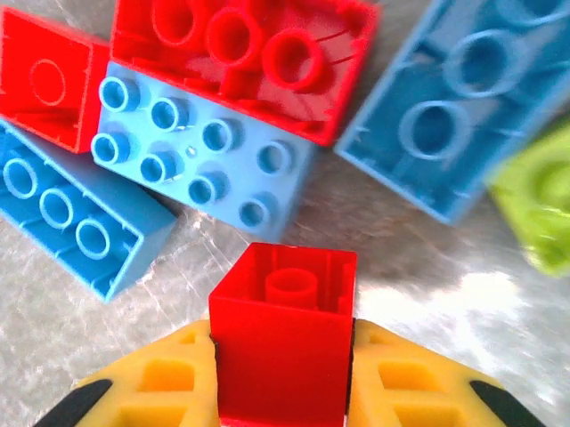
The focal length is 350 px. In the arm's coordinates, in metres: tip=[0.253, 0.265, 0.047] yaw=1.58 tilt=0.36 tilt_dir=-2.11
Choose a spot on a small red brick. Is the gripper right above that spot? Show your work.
Small red brick: pixel (283, 329)
Where the gripper would land: (290, 341)
Error right in the picture ~ 0.004 m
Error up in the picture ~ 0.018 m
Picture right, in the arm's axes = (cos(yaw), sin(yaw)) = (cos(1.58), sin(1.58)) = (-0.009, 1.000)
Picture up, in the arm's axes = (-sin(yaw), cos(yaw)) = (-1.000, -0.009)
Move = error right * picture right + error up * picture up = 0.004 * (-0.009, 1.000) + 0.018 * (-1.000, -0.009) = (-0.018, 0.004) m
Target = tip + move = (0.253, 0.265) + (-0.018, 0.004) = (0.235, 0.269) m
Distance to move = sqrt((-0.018)**2 + 0.004**2) = 0.018 m
Lined up (within 0.02 m)? 0.018 < 0.02, so yes
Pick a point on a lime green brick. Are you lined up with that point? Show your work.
Lime green brick: pixel (534, 205)
Where the gripper would land: (290, 341)
Error right in the picture ~ 0.057 m
Error up in the picture ~ 0.037 m
Picture right, in the arm's axes = (cos(yaw), sin(yaw)) = (cos(1.58), sin(1.58)) = (-0.009, 1.000)
Picture up, in the arm's axes = (-sin(yaw), cos(yaw)) = (-1.000, -0.009)
Move = error right * picture right + error up * picture up = 0.057 * (-0.009, 1.000) + 0.037 * (-1.000, -0.009) = (-0.038, 0.057) m
Target = tip + move = (0.253, 0.265) + (-0.038, 0.057) = (0.215, 0.322) m
Distance to move = sqrt((-0.038)**2 + 0.057**2) = 0.069 m
Lined up (within 0.02 m)? 0.069 >= 0.02, so no
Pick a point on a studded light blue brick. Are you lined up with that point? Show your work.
Studded light blue brick: pixel (200, 147)
Where the gripper would land: (290, 341)
Error right in the picture ~ -0.030 m
Error up in the picture ~ 0.050 m
Picture right, in the arm's axes = (cos(yaw), sin(yaw)) = (cos(1.58), sin(1.58)) = (-0.009, 1.000)
Picture up, in the arm's axes = (-sin(yaw), cos(yaw)) = (-1.000, -0.009)
Move = error right * picture right + error up * picture up = -0.030 * (-0.009, 1.000) + 0.050 * (-1.000, -0.009) = (-0.050, -0.030) m
Target = tip + move = (0.253, 0.265) + (-0.050, -0.030) = (0.203, 0.235) m
Distance to move = sqrt((-0.050)**2 + (-0.030)**2) = 0.058 m
Lined up (within 0.02 m)? 0.058 >= 0.02, so no
